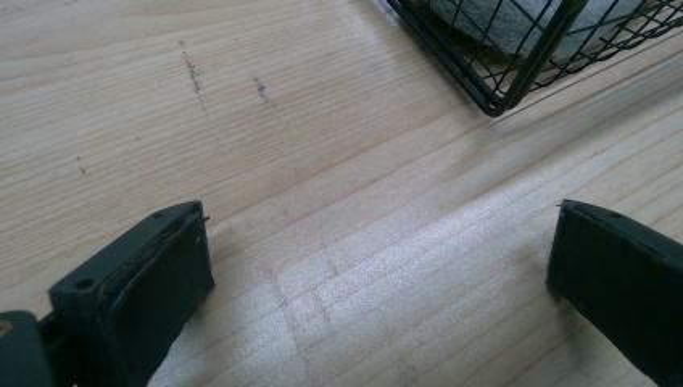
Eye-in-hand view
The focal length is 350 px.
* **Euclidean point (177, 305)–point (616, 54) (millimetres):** 166
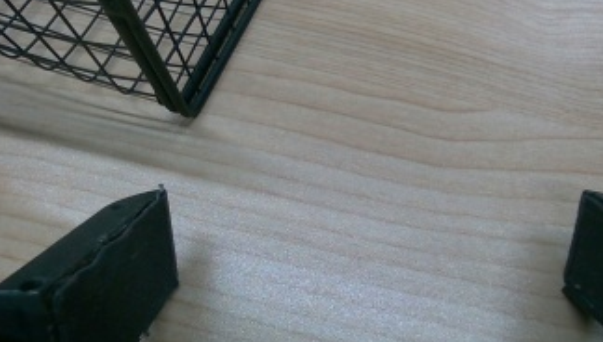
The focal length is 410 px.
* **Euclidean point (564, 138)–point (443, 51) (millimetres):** 44
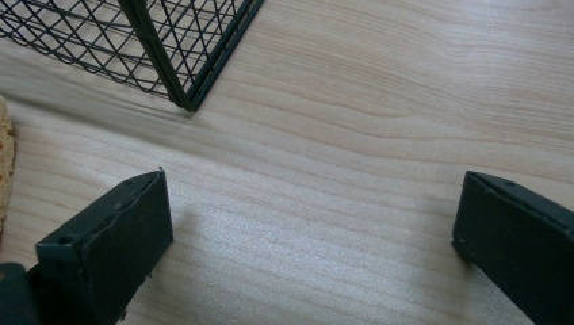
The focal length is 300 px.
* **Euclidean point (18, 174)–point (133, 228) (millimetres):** 79
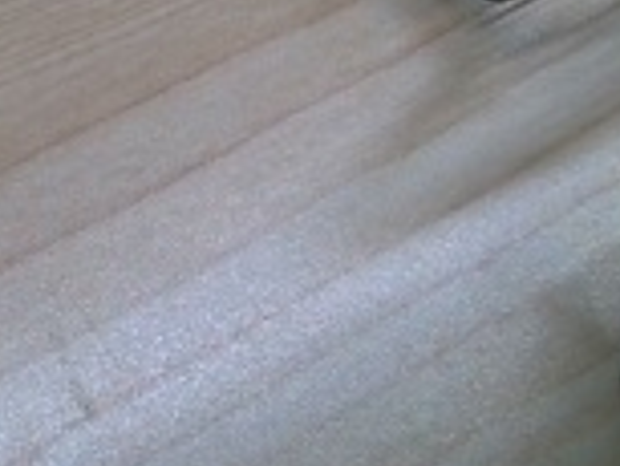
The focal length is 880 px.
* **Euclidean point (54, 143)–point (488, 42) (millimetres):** 60
